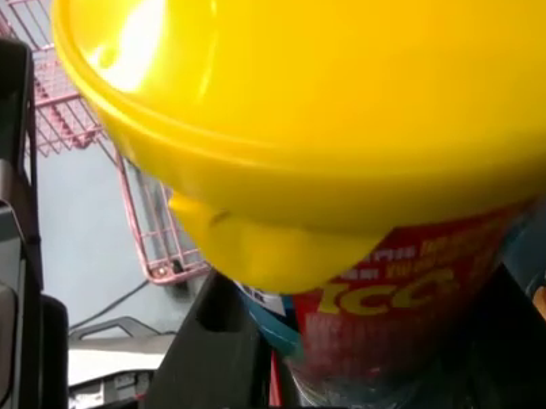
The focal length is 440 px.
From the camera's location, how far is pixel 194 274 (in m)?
1.242

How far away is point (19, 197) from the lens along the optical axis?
45.9cm

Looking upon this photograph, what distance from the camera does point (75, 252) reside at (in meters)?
1.370

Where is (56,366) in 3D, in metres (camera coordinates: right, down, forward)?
(-0.191, 0.144, 0.406)

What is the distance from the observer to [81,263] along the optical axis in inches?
52.89

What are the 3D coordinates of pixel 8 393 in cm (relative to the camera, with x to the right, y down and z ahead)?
(-21.0, 15.1, 36.7)

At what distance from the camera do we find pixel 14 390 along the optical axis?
1.205ft

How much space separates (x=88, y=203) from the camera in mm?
1472

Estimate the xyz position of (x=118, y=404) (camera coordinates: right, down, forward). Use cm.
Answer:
(-32.9, 43.1, 96.8)

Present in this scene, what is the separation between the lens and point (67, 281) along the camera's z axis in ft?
4.322

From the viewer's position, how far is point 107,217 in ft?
4.685

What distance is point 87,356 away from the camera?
40.08 inches
